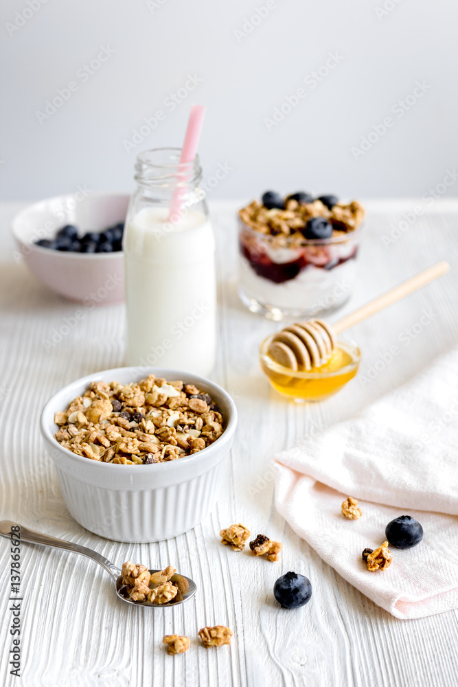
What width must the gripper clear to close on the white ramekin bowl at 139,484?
Roughly 8.7 cm
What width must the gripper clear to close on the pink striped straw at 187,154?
Roughly 0.7 cm
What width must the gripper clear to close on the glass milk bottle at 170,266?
Roughly 5.3 cm
